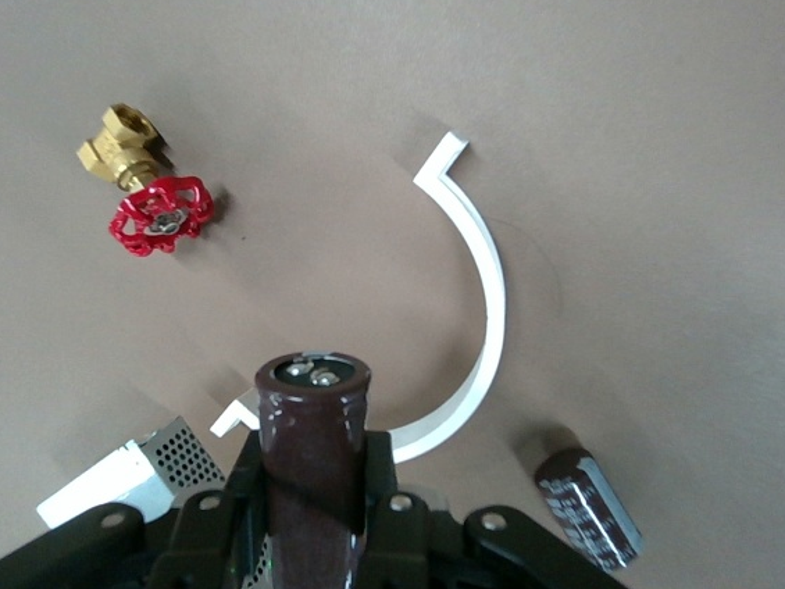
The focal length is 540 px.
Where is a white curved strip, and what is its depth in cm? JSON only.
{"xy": [495, 314], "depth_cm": 23.5}
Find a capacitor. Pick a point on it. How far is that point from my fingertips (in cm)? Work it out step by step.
Where the fingertips would meet: pixel (317, 480), depth ≈ 16.4 cm
Capacitor: pixel (313, 471), depth ≈ 13.0 cm
Ahead = object depth - fingertip depth = 13.0 - 16.4 = -3.4 cm
Right of the fingertips ≈ 0.1 cm
Down from the fingertips ≈ -1.5 cm
Distance = √(ahead² + right² + down²) = √((-3.4)² + 0.1² + (-1.5)²) = 3.7 cm
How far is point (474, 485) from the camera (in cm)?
28.1
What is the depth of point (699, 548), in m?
0.255
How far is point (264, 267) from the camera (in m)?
0.287
